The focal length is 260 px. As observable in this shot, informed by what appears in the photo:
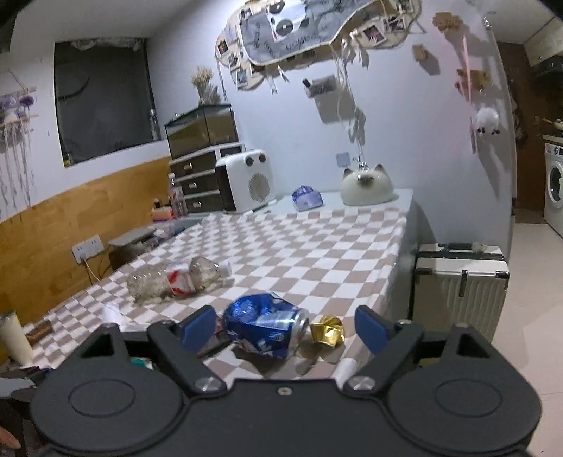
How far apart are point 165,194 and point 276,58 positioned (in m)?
0.977

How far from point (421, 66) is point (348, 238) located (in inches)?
27.55

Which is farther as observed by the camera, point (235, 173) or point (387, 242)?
point (235, 173)

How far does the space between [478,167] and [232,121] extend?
1.068 metres

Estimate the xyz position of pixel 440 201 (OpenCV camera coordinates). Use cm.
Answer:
(56.6, -16.0, 84.5)

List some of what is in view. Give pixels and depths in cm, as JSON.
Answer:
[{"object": "can", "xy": [267, 327], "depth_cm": 26.9}]

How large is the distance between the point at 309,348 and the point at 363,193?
594 millimetres

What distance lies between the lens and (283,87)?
96.0 centimetres

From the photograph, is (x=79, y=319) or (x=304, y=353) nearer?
(x=304, y=353)

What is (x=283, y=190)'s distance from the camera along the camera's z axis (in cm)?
118.1

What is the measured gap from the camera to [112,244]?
3.402 feet

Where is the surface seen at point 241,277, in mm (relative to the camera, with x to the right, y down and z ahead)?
(-90, 64, 508)

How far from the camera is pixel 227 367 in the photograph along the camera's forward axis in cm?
28.7

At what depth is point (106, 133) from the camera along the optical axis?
1109 millimetres

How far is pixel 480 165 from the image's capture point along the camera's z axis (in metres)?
0.707

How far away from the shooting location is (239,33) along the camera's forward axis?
2.995ft

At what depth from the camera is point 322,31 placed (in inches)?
29.54
